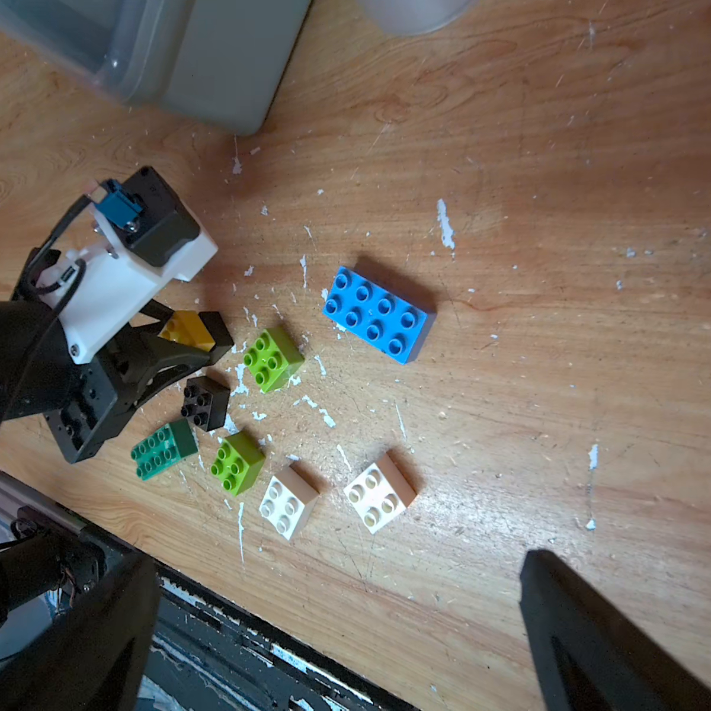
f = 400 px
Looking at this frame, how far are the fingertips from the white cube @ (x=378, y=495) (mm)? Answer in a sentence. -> The white cube @ (x=378, y=495) sits 158 mm from the gripper's fingertips.
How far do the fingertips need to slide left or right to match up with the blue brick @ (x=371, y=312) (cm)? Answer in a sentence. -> The sideways correction needed to align the end effector with the blue brick @ (x=371, y=312) is 1.8 cm to the right.
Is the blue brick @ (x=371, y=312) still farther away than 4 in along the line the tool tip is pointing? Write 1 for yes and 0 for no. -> 1
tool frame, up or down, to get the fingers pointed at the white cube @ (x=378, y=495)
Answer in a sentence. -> For pointing at the white cube @ (x=378, y=495), the required vertical shift in the tool frame is down.
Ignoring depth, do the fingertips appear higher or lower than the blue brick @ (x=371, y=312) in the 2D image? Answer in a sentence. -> The fingertips are lower in the 2D image.
